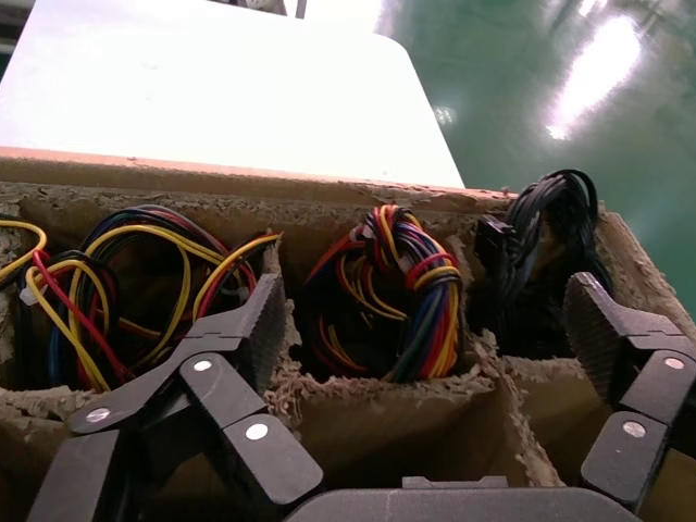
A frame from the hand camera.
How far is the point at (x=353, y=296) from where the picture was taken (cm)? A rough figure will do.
roughly 23cm

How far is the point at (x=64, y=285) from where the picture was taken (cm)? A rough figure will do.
roughly 17cm

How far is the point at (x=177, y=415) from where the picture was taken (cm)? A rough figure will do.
roughly 10cm

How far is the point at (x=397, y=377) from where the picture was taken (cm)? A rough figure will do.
roughly 18cm

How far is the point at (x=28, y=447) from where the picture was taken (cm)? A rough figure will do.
roughly 15cm

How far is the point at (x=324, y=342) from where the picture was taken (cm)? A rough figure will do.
roughly 23cm

